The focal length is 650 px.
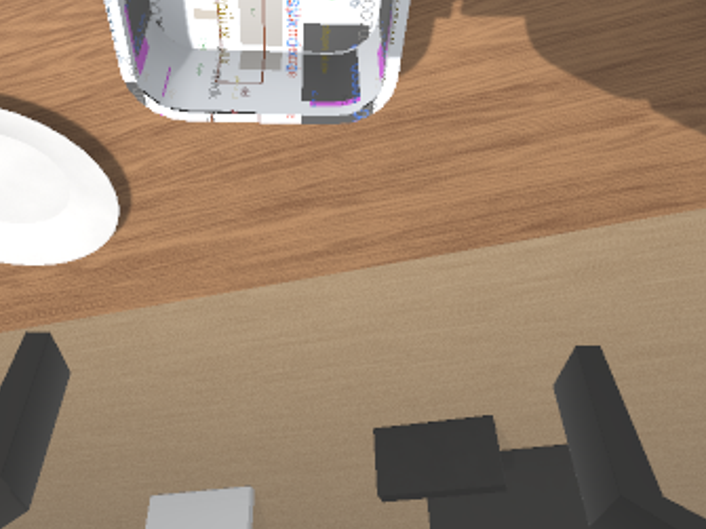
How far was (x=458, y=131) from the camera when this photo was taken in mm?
420

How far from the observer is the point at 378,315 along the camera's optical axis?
6.741ft

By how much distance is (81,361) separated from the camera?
2.26 meters

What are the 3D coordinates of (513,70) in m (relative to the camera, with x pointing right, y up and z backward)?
(0.094, 0.115, -0.381)

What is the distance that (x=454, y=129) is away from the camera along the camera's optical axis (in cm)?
41.8

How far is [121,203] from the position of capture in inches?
18.32

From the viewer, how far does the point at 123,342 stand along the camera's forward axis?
215.6 centimetres

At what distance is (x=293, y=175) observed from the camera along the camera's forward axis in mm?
448

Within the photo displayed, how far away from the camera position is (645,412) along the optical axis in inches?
105.67

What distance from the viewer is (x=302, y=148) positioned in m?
0.43
